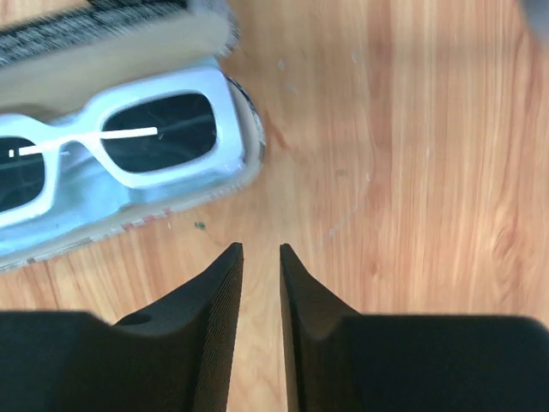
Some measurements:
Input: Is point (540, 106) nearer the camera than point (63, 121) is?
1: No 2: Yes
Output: 1: No
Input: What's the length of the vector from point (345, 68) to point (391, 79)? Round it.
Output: 0.03 m
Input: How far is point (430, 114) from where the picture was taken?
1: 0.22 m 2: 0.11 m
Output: 1: 0.22 m
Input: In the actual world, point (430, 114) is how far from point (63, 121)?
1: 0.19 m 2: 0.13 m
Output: 1: 0.19 m
